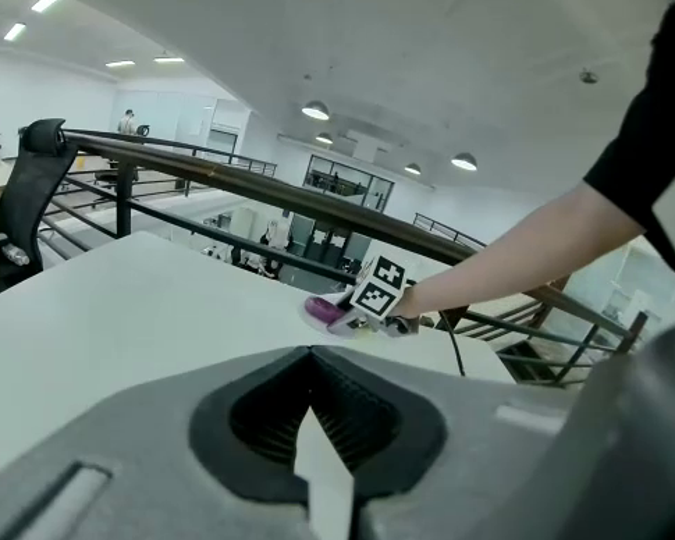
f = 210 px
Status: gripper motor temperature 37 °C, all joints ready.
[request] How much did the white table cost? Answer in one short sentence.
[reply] I can't tell the table's price from the photo.
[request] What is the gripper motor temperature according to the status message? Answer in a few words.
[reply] 37 °C
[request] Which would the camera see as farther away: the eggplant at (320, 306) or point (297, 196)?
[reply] Point (297, 196).
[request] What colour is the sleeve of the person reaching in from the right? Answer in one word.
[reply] Black
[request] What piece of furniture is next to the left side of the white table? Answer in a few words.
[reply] A chair
